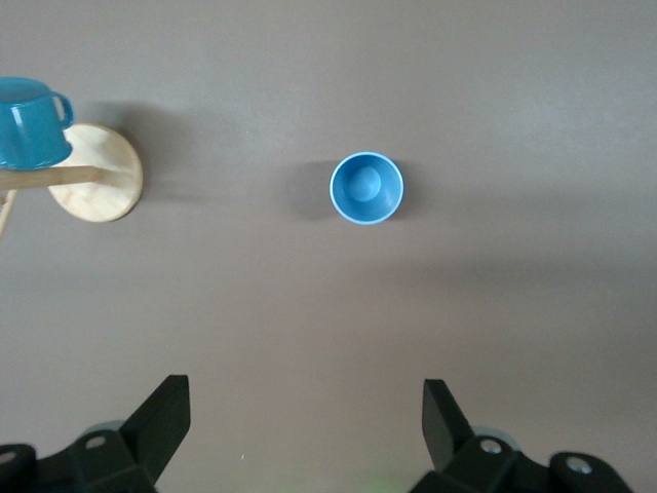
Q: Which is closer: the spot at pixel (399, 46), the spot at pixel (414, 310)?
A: The spot at pixel (399, 46).
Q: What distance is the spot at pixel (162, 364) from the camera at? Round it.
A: Roughly 24 inches.
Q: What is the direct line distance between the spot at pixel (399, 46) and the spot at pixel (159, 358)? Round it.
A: Roughly 22 inches.
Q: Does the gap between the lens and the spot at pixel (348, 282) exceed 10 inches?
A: Yes.
